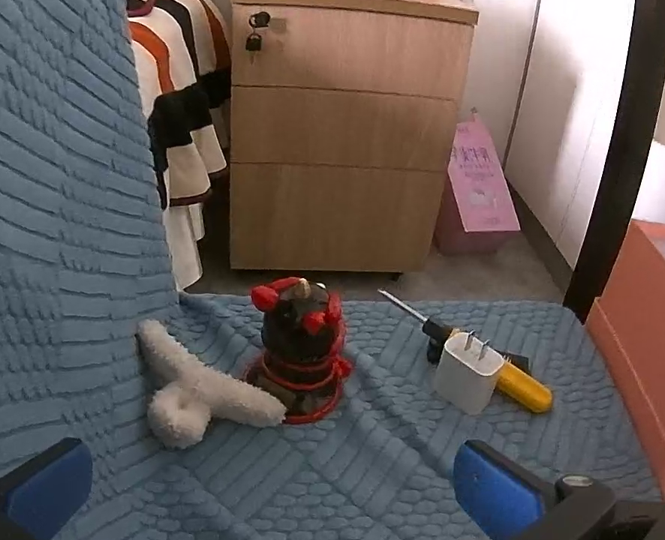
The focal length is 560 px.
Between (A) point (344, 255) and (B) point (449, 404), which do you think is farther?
(A) point (344, 255)

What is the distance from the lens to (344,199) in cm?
112.8

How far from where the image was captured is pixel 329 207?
1133 mm

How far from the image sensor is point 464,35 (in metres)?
0.944

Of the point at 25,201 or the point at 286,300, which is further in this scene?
the point at 286,300

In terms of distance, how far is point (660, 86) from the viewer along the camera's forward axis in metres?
0.442

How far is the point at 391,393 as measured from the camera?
42.4cm

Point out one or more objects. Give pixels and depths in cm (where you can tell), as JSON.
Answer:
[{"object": "wooden drawer cabinet", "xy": [344, 136], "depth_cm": 104.6}, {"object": "striped bedcover", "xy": [179, 82]}, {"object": "figurine", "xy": [299, 353], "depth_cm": 39.2}]

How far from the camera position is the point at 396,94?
39.57 inches

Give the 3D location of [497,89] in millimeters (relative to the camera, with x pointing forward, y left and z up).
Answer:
(1488, -468, 507)

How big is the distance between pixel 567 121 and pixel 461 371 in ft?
3.561

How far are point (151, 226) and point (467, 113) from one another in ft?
4.168

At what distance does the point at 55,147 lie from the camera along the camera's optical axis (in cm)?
26.1

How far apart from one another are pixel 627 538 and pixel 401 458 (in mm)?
310

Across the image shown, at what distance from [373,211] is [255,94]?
34.0 centimetres

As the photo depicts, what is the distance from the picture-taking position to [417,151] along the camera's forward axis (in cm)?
107.9

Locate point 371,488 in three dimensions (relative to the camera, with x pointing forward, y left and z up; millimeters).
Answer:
(358, -28, -145)

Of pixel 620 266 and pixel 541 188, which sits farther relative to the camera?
pixel 541 188
